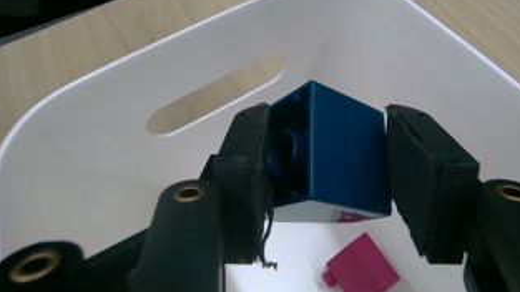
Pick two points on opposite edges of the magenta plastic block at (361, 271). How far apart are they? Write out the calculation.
Real size ≈ 3.3 cm
Opposite edges: (339, 287), (384, 256)
Size in the image = √((384 - 339)² + (287 - 256)²) = 55 px
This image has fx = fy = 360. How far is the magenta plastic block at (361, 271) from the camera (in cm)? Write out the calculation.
Depth = focal length · real size / size in the image = 360 · 3.3 / 55 = 21.6 cm
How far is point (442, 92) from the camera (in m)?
0.170
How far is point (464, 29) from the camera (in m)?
0.348
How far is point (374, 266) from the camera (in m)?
0.216
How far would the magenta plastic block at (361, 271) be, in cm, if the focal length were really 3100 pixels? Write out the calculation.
Depth = focal length · real size / size in the image = 3100 · 3.3 / 55 = 186.0 cm
